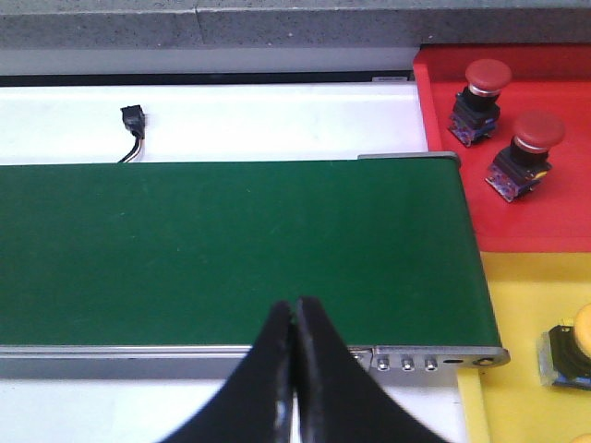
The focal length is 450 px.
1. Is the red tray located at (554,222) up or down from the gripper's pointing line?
down
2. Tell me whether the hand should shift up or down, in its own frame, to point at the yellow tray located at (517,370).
down
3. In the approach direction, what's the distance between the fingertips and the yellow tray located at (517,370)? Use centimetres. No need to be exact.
17 centimetres
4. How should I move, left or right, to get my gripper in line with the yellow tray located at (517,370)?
right
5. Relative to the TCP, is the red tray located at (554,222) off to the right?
yes
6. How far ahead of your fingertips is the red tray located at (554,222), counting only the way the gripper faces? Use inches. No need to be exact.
10 inches
